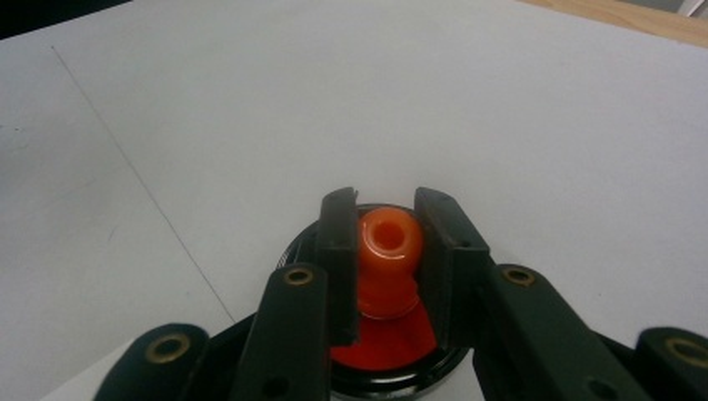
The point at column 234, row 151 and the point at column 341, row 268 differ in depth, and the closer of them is the point at column 341, row 268.
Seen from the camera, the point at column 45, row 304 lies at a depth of 5 in.
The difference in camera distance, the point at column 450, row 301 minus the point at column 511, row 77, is -6 in.
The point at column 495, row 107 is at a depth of 8 in.
